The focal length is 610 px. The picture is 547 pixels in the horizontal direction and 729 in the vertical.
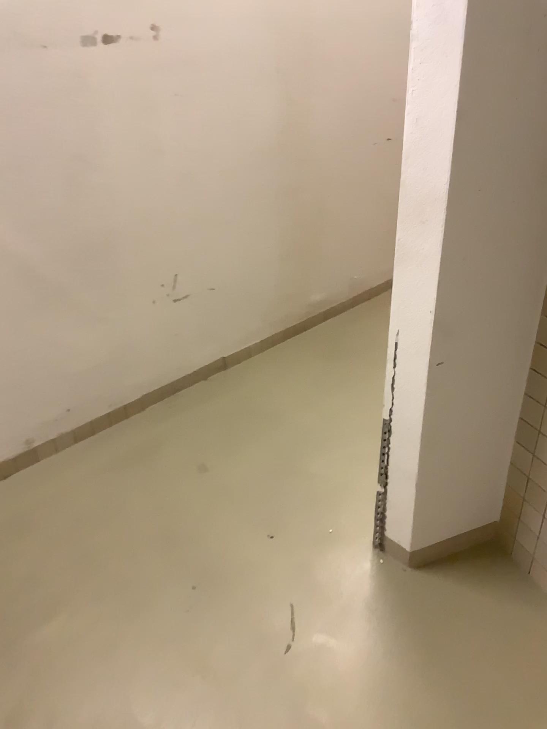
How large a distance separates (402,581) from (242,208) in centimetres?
157

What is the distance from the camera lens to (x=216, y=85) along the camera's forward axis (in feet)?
7.29

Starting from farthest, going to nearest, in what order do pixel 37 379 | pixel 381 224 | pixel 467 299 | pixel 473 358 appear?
pixel 381 224 → pixel 37 379 → pixel 473 358 → pixel 467 299

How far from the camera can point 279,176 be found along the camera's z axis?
262 cm

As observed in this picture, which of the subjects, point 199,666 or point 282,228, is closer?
point 199,666

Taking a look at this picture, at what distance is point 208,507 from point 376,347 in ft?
4.15

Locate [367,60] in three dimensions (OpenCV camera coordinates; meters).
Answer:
(0.43, -1.33, 2.74)

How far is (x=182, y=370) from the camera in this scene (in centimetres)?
260

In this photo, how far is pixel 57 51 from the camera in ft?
5.88

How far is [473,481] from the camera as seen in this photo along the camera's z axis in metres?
1.68

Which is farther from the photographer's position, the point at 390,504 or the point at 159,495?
the point at 159,495

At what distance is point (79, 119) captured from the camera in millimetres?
1902

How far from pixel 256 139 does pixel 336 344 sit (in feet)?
3.34

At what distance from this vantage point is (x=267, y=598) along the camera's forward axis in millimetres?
1669

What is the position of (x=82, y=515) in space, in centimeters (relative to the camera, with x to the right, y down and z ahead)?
(-61, 51, 197)

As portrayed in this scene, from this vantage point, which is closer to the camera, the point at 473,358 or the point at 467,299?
the point at 467,299

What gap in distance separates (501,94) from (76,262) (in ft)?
4.73

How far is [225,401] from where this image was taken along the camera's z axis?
2.53 meters

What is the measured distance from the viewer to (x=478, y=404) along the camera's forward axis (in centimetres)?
154

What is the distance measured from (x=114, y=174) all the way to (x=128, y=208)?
0.13 m

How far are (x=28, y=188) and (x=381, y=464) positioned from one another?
1.34m

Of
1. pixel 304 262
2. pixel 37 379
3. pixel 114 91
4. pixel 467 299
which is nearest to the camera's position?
pixel 467 299

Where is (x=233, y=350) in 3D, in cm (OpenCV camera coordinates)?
(-18, -3, 279)
